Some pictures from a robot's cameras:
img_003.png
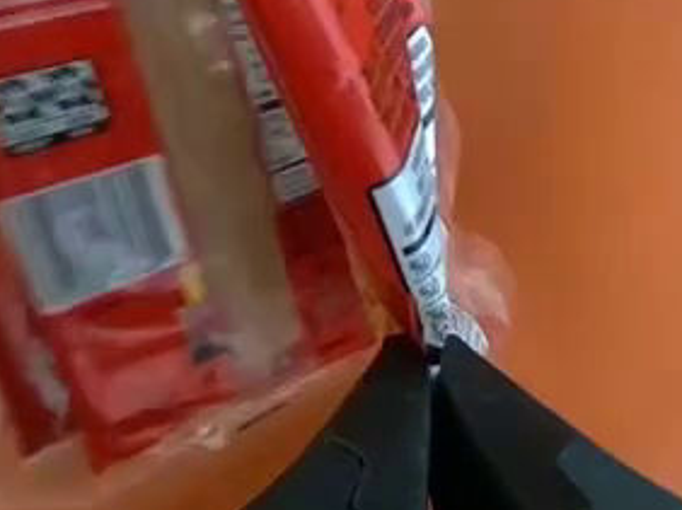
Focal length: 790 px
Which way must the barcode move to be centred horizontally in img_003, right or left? Right
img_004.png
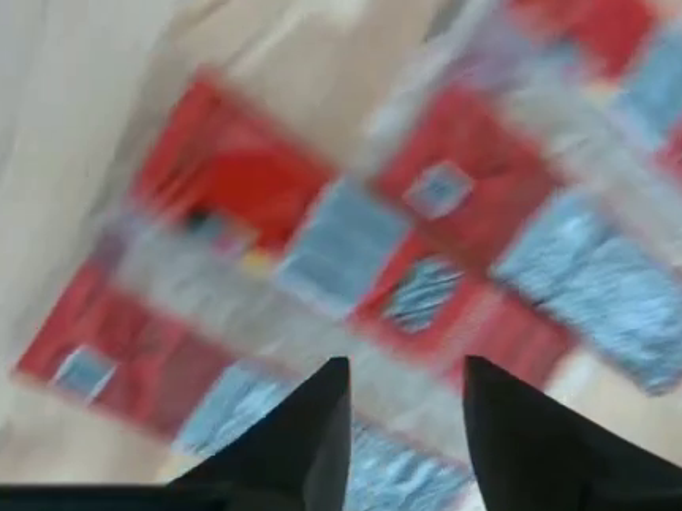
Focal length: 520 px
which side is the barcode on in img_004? Left
